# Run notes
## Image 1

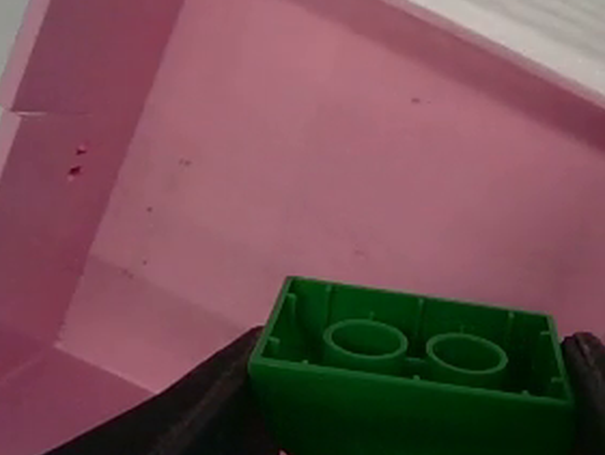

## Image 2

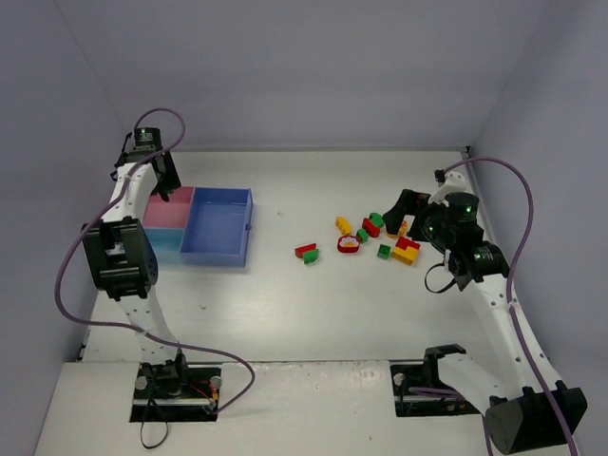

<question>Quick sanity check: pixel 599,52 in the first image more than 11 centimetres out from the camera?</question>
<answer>Yes</answer>
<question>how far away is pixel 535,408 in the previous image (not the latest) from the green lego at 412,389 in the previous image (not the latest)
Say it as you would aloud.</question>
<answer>Two centimetres</answer>
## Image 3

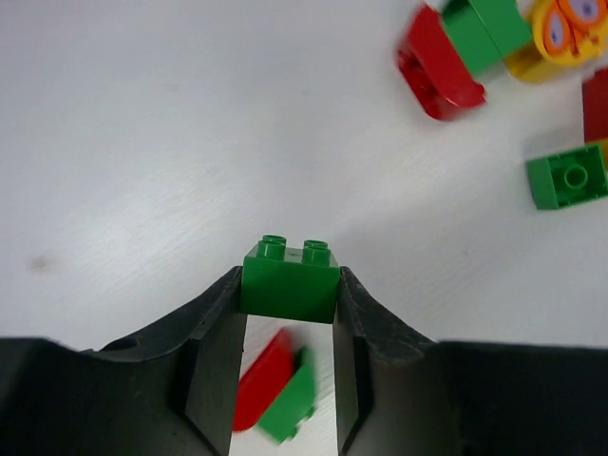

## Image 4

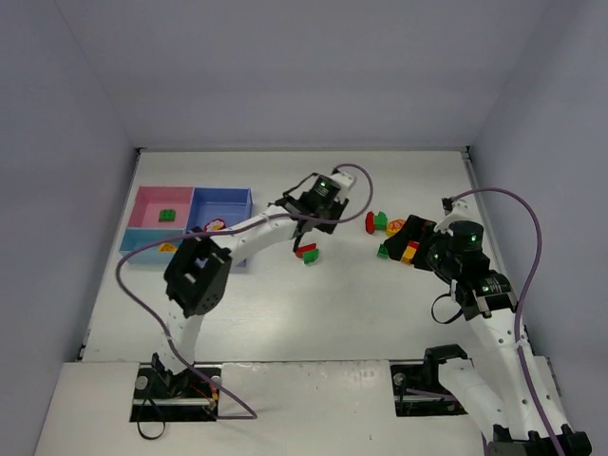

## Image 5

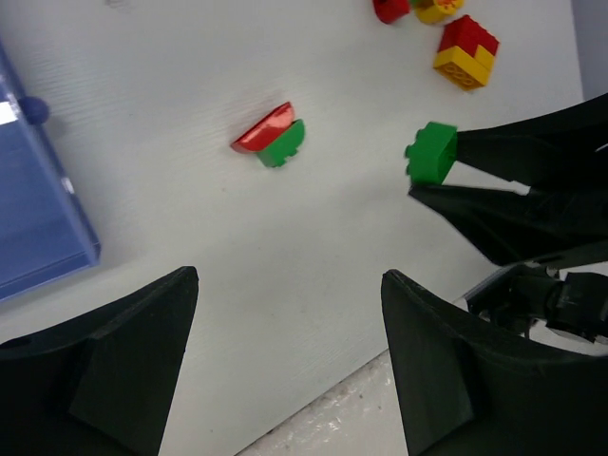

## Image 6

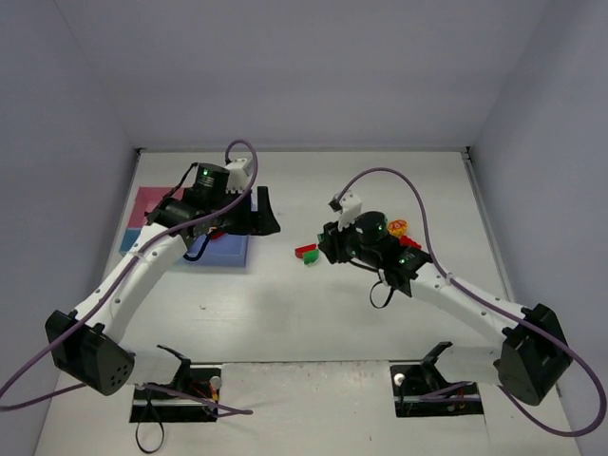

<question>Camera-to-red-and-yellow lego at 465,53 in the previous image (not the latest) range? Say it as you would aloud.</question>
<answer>Forty-two centimetres</answer>
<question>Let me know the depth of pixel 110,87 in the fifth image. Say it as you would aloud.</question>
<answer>Thirty centimetres</answer>
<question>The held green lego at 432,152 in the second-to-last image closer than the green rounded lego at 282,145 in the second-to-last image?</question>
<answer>Yes</answer>
